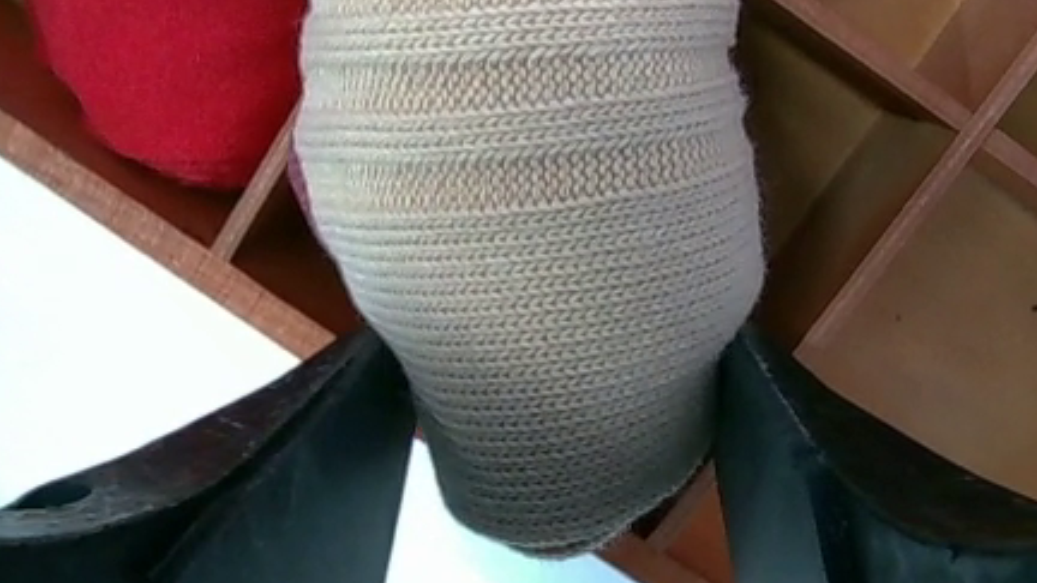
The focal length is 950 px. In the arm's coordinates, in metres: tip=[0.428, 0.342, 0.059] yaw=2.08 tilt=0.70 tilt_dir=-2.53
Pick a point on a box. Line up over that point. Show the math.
Box: at (70, 173)
Going straight down, the gripper lands at: (562, 328)
Error right in the picture ≈ -0.078 m
Error up in the picture ≈ 0.024 m
Picture right, in the arm's axes = (cos(yaw), sin(yaw)) = (cos(2.08), sin(2.08)) = (-0.487, 0.873)
Picture up, in the arm's axes = (-sin(yaw), cos(yaw)) = (-0.873, -0.487)
Move = error right · picture right + error up · picture up = -0.078 · (-0.487, 0.873) + 0.024 · (-0.873, -0.487) = (0.017, -0.080) m
Goal = tip + move = (0.428, 0.342) + (0.017, -0.080) = (0.445, 0.262) m
Distance to move = √(0.017² + (-0.080)²) = 0.082 m
Already lined up (within 0.02 m)? 0.082 ≥ 0.02, so no
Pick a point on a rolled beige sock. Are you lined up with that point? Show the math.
Rolled beige sock: at (526, 123)
Going straight down, the gripper lands at: (562, 328)
Error right in the picture ≈ 0.002 m
Error up in the picture ≈ 0.037 m
Picture right, in the arm's axes = (cos(yaw), sin(yaw)) = (cos(2.08), sin(2.08)) = (-0.487, 0.873)
Picture up, in the arm's axes = (-sin(yaw), cos(yaw)) = (-0.873, -0.487)
Move = error right · picture right + error up · picture up = 0.002 · (-0.487, 0.873) + 0.037 · (-0.873, -0.487) = (-0.033, -0.016) m
Goal = tip + move = (0.428, 0.342) + (-0.033, -0.016) = (0.395, 0.326) m
Distance to move = √((-0.033)² + (-0.016)²) = 0.037 m
Lined up (within 0.02 m)? 0.037 ≥ 0.02, so no
